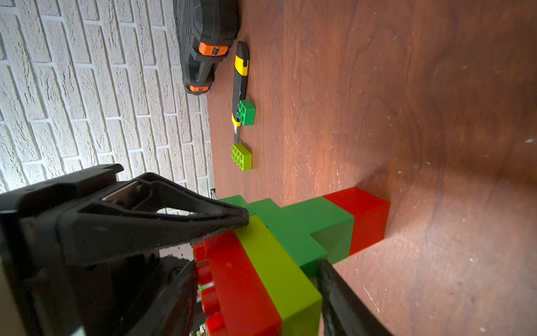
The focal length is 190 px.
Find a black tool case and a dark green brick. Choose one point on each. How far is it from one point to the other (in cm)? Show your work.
Black tool case: at (206, 38), depth ~ 33.0 cm
Dark green brick: at (247, 112), depth ~ 31.6 cm
Offset in the image plane ~ 14.4 cm
Depth offset = 33.0 - 31.6 = 1.4 cm
Total distance = sqrt(offset in the image plane**2 + depth offset**2) = sqrt(14.4**2 + 1.4**2) = 14.5 cm
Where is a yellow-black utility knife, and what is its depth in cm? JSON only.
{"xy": [240, 78], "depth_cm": 32.4}
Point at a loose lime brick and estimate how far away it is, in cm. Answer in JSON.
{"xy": [242, 156], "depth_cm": 36.3}
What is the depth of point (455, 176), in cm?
10.3
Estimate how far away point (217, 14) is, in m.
0.30
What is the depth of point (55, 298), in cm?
9.8
